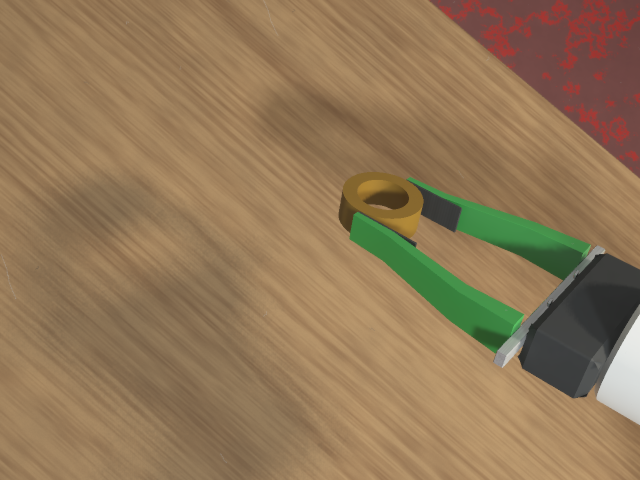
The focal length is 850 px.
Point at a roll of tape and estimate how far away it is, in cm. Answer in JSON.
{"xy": [383, 195], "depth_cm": 53.7}
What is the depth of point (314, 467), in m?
0.658
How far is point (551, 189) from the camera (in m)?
0.749
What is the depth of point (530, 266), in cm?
72.8
